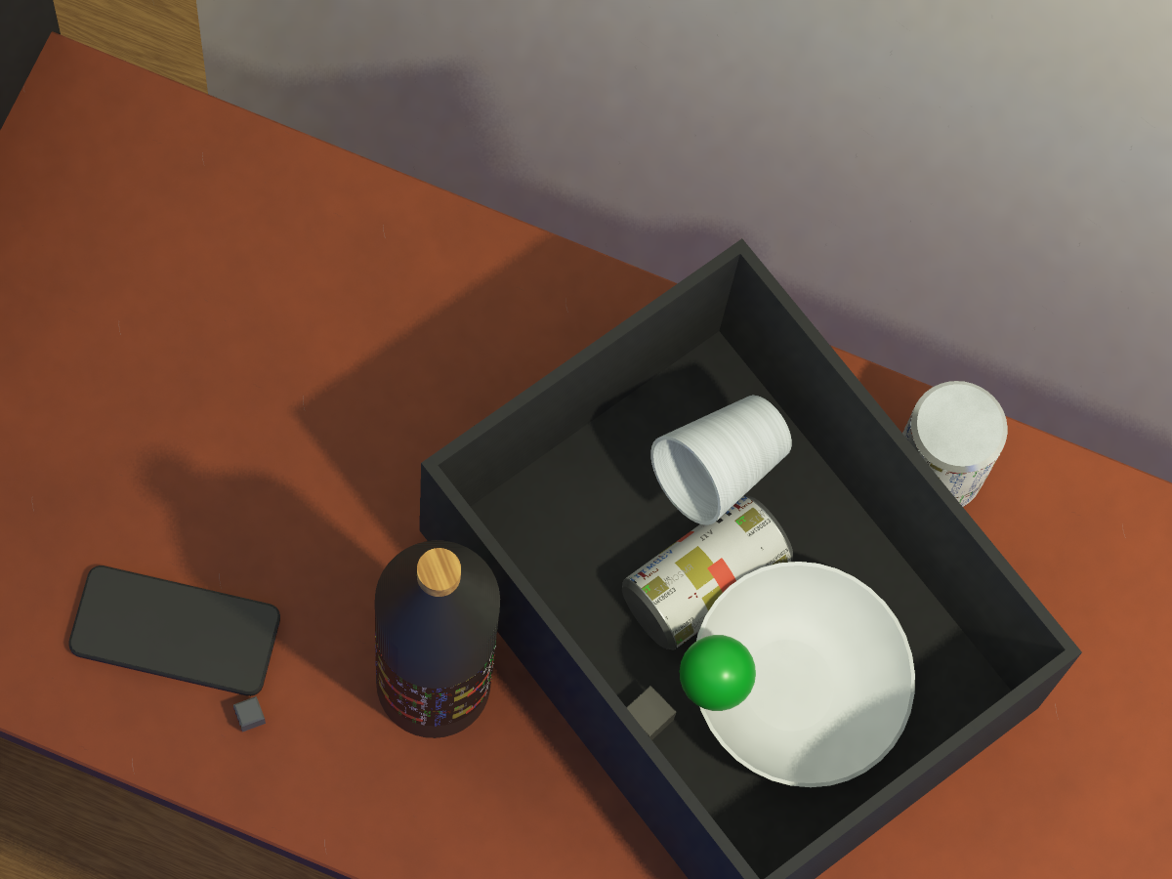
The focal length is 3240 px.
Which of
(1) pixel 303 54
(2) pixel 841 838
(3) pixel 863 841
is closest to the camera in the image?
(2) pixel 841 838

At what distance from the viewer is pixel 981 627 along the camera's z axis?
8.149ft

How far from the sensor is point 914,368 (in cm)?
328.5

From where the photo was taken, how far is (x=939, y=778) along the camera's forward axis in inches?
96.40

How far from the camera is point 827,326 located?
3276mm

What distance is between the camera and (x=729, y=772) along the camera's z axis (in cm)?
248.0

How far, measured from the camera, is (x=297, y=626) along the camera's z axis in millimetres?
2500

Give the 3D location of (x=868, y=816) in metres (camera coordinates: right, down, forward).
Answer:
(0.202, 0.270, 2.319)

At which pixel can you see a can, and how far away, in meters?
(703, 570), 2.461 meters

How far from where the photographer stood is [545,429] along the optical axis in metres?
2.489

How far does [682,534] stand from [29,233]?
57.4cm

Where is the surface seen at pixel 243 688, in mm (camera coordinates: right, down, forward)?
(-261, 190, 2474)

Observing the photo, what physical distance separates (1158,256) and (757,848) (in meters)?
0.707

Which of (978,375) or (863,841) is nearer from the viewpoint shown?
(863,841)

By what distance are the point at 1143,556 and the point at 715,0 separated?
1.948 ft

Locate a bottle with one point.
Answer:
(436, 638)

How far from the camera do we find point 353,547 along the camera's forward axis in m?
2.523

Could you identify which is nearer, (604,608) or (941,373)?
(604,608)

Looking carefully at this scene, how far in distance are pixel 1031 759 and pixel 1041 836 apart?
60 millimetres
